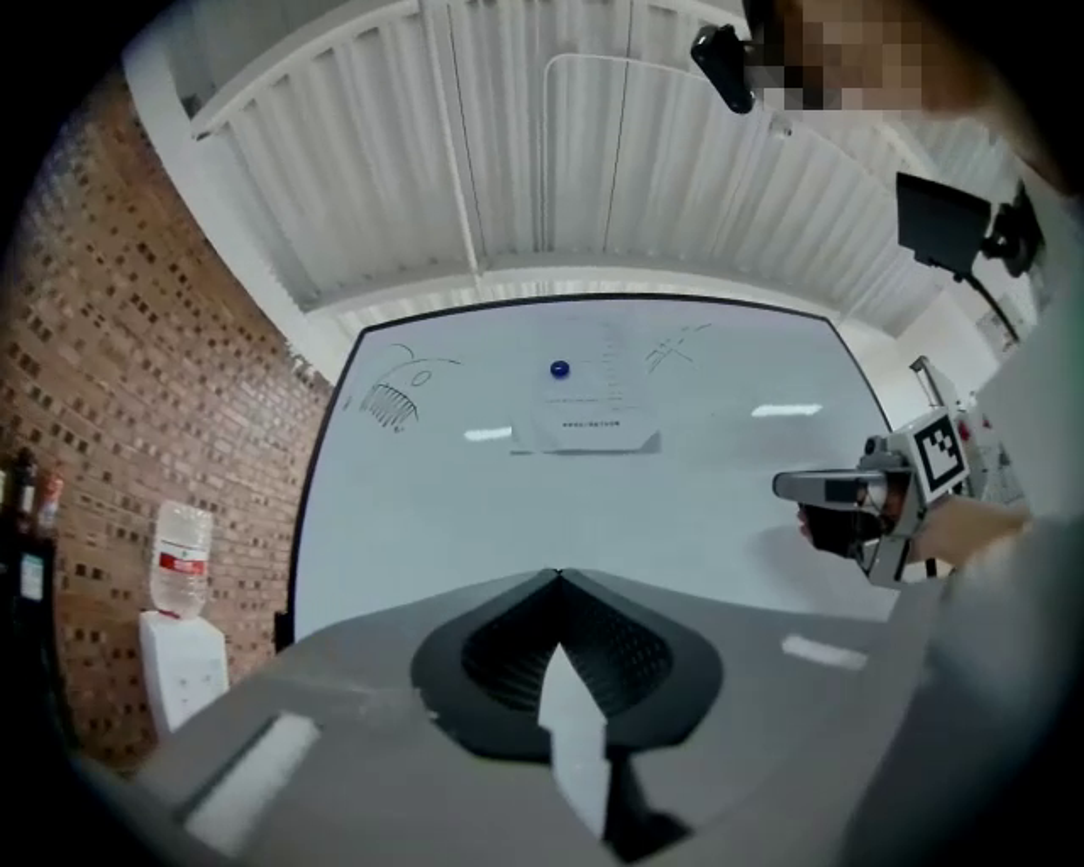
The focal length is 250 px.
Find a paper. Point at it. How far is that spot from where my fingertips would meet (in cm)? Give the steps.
Where the fingertips would meet: pixel (563, 553), depth ≈ 11.0 cm
Paper: pixel (585, 378), depth ≈ 37.6 cm
Forward = object depth - fingertip depth = 37.6 - 11.0 = 26.6 cm
Right of the fingertips ≈ 5.1 cm
Down from the fingertips ≈ -14.0 cm
Total distance = sqrt(forward^2 + right^2 + down^2) = sqrt(26.6^2 + 5.1^2 + (-14.0)^2) = 30.5 cm
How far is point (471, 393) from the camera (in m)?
0.38
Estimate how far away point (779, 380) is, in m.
0.35
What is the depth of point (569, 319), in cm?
42.9
